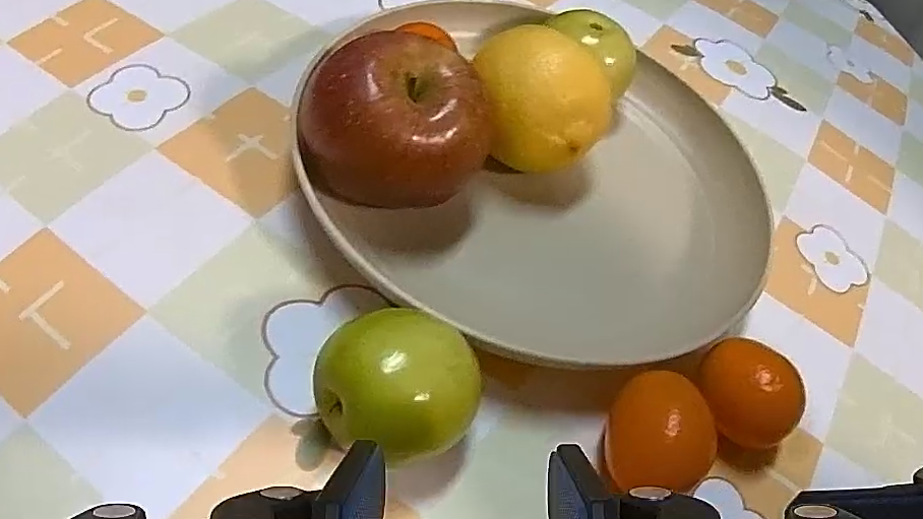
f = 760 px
[request] For a person facing the camera, which one is on their right, the green apple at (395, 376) or the yellow fruit at (548, 91)?
[reply] The green apple
[request] Slicing the image top to bottom at a point between the green apple and the yellow fruit at (548, 91), would the yellow fruit at (548, 91) be in the right or left half?
[reply] Right
